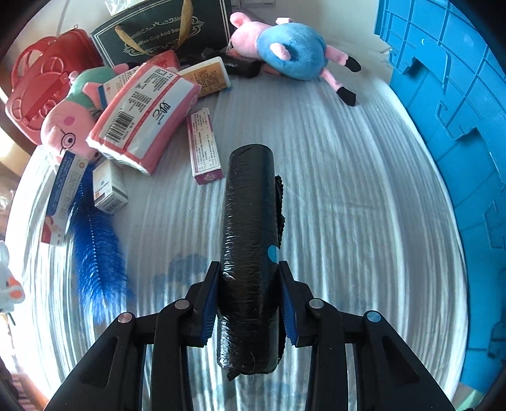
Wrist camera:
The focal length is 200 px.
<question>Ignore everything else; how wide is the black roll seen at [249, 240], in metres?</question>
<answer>~0.033 m</answer>
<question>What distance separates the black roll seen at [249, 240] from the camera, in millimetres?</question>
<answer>~111 mm</answer>
